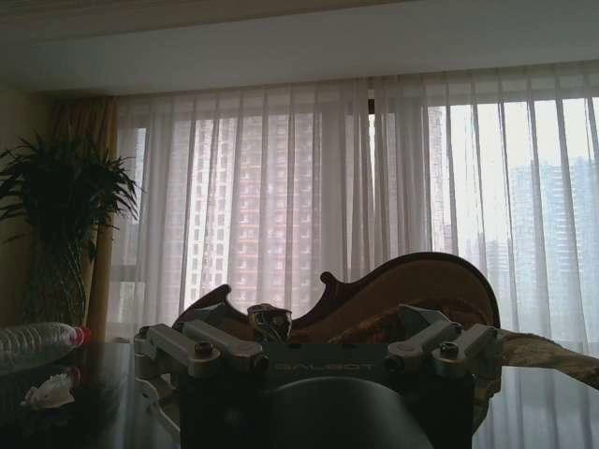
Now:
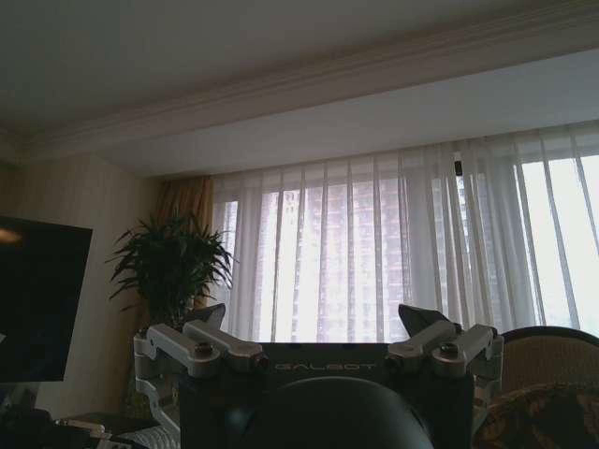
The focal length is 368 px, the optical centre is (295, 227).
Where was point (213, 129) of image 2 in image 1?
[111, 39]
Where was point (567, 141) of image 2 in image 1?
[468, 87]
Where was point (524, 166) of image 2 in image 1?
[430, 108]
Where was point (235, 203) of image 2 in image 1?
[143, 130]
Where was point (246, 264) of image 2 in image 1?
[156, 195]
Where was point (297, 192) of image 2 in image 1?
[211, 121]
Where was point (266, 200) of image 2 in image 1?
[177, 129]
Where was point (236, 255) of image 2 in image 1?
[144, 186]
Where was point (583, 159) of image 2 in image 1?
[479, 106]
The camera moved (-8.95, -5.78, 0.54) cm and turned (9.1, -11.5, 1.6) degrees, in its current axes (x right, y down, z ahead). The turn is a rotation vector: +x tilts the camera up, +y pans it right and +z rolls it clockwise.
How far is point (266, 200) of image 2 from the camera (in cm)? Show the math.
In image 1: (177, 129)
Lens distortion: small
With the camera's turn undone = (177, 129) rotated by (-9.1, 11.5, -1.6) degrees = (255, 195)
Parallax in x = 255 - 266 = -11 px
Pixels from centre = 255 - 295 = -40 px
Depth = (focal length × move right - pixels from centre × move ahead) / parallax = (368 × (-8.95) - (-40) × 0.54) / (-11) = (-3293.6 - (-21.6)) / (-11) = -3272 / (-11) = 297.5 cm
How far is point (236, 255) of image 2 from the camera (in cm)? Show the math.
In image 1: (144, 186)
Lens distortion: small
With the camera's turn undone = (144, 186) rotated by (-9.1, 11.5, -1.6) degrees = (225, 248)
Parallax in x = 225 - 236 = -11 px
Pixels from centre = 225 - 295 = -70 px
Depth = (focal length × move right - pixels from centre × move ahead) / parallax = (368 × (-8.95) - (-70) × 0.54) / (-11) = (-3293.6 - (-37.8)) / (-11) = -3255.8 / (-11) = 296.0 cm
